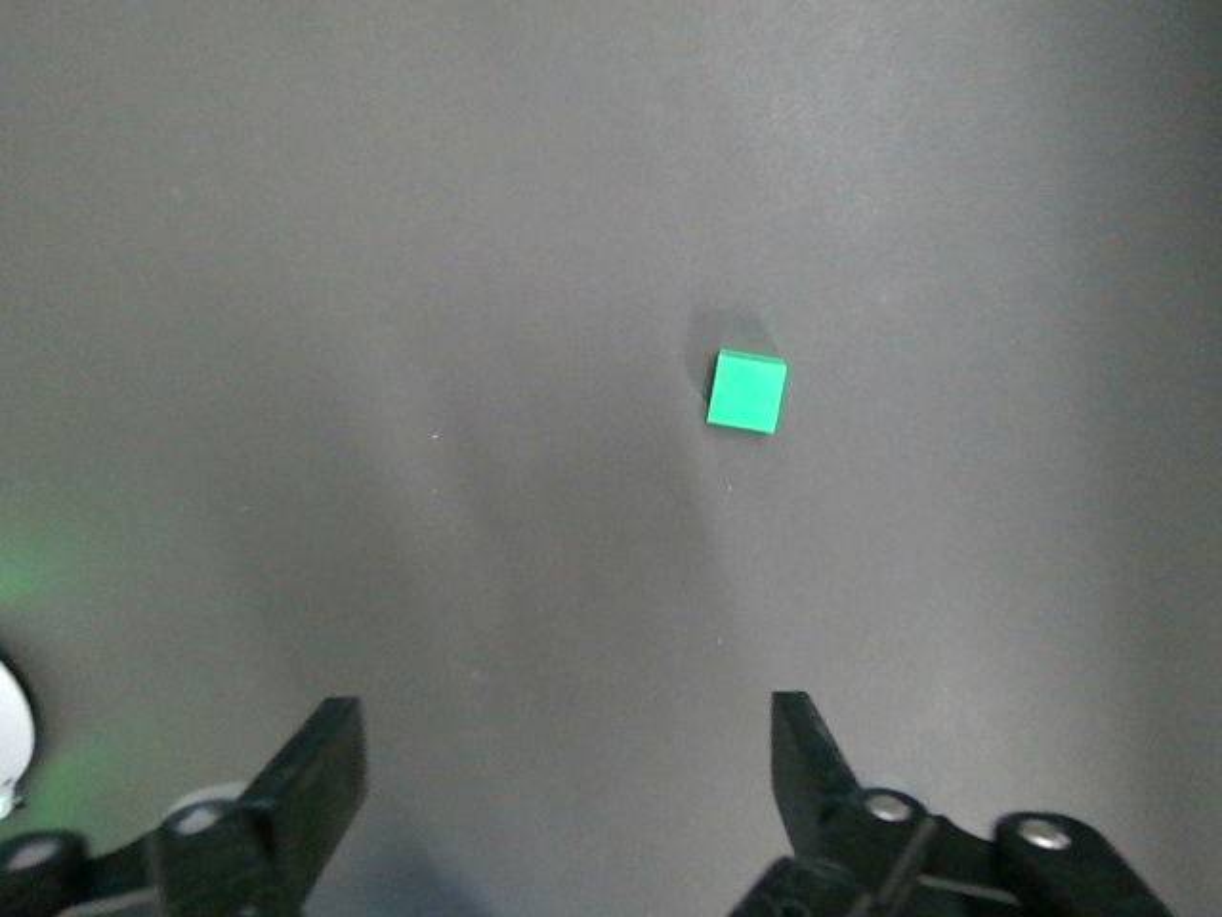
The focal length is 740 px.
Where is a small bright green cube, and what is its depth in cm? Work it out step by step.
Position in the image: (749, 381)
Opposite edges: (741, 427), (754, 353)
Size in pixels = √((754 − 741)² + (427 − 353)²) = 75 px
Real size ≈ 3.8 cm
Distance from the camera = focal length × real size / size in pixels = 740 × 3.8 / 75 = 37.5 cm
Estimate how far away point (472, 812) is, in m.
0.507
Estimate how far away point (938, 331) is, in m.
0.386
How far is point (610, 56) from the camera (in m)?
0.377
